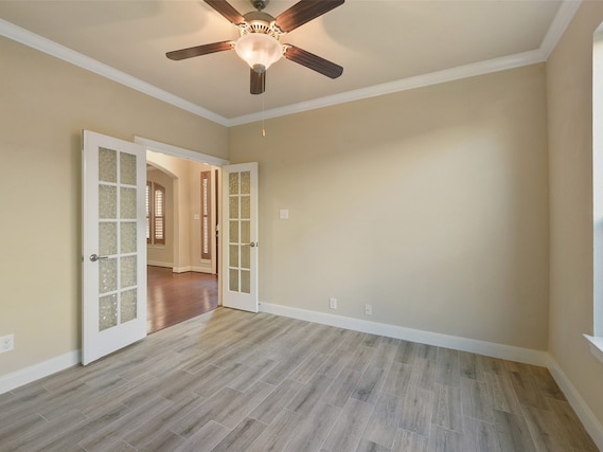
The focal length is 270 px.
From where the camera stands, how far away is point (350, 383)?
2190 millimetres

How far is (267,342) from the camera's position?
2911 mm

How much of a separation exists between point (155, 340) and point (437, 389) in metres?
2.81

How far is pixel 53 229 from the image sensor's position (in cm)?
232

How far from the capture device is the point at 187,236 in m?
6.87

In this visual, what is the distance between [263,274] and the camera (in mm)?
3852

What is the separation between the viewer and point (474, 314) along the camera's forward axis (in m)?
2.65

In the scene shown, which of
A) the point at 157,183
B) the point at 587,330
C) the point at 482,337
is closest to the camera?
the point at 587,330

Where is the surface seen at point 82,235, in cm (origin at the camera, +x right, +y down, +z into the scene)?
(-201, 9, 244)

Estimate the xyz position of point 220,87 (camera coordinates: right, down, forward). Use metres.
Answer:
(-0.92, -1.57, 3.03)

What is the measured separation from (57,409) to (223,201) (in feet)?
9.09

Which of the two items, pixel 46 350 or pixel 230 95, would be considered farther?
pixel 230 95

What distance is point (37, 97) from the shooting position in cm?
221

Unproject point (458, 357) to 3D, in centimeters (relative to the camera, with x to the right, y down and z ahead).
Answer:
(151, 126, 258)

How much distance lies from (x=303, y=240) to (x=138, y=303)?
2016 mm

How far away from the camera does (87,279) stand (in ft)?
7.98

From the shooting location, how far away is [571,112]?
6.26ft

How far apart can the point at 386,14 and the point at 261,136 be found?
2.26 metres

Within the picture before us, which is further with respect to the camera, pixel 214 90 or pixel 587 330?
pixel 214 90

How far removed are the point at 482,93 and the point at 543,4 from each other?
78 centimetres

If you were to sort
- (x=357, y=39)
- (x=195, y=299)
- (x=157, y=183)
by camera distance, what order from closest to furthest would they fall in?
(x=357, y=39), (x=195, y=299), (x=157, y=183)

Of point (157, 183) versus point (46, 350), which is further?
point (157, 183)

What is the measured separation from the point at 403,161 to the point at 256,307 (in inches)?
106
